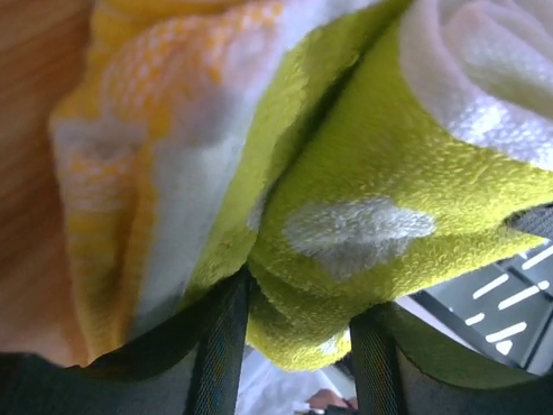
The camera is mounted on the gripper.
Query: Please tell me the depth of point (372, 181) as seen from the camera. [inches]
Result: Approx. 3.0 inches.
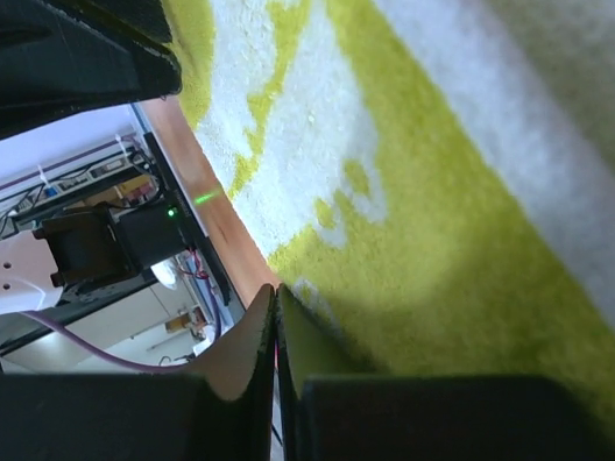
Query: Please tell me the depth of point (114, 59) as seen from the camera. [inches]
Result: Approx. 4.6 inches.
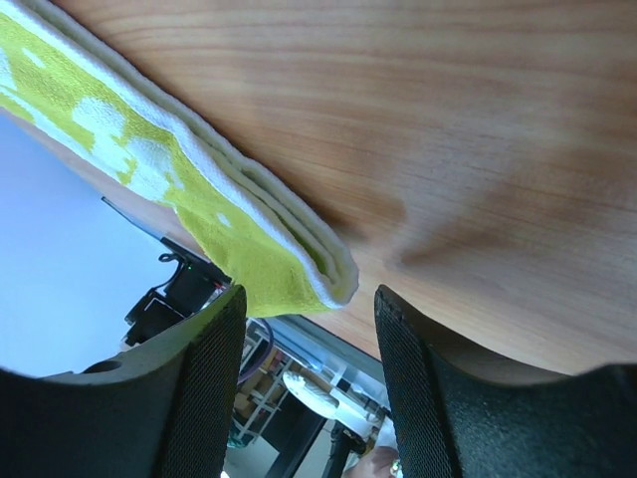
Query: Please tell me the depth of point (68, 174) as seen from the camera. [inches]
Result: Approx. 27.0 inches.
